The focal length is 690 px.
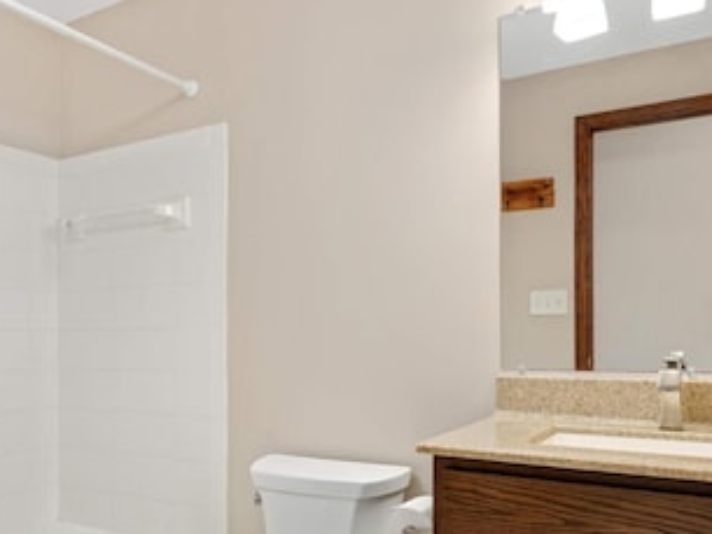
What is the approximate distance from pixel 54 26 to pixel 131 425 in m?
1.32

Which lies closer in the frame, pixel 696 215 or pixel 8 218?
pixel 696 215

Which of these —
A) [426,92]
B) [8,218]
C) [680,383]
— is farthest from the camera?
[8,218]

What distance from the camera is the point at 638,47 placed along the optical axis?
1794 mm

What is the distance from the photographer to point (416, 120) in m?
2.00

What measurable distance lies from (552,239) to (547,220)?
0.16 ft

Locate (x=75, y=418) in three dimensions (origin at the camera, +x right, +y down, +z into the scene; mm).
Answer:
(-1068, 578, 2504)

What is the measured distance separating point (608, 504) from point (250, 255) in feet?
4.42

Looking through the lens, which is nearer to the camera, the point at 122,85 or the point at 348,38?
the point at 348,38

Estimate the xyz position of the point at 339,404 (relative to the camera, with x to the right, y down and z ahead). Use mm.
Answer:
(-54, 413, 2041)

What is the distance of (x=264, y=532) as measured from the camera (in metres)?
2.09

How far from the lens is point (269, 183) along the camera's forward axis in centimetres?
221

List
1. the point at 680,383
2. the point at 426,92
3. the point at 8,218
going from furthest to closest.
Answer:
the point at 8,218 → the point at 426,92 → the point at 680,383

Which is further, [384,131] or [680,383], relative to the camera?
[384,131]

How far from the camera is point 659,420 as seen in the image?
162cm

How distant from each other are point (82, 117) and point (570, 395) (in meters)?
2.03

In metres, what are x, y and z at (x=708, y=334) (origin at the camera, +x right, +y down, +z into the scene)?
(0.80, 0.16, 1.67)

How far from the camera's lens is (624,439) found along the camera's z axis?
1565mm

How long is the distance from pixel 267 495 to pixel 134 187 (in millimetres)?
1230

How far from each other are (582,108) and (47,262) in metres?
1.94

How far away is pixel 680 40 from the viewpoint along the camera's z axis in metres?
1.75

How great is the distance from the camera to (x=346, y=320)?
6.73 feet

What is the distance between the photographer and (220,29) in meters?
2.35
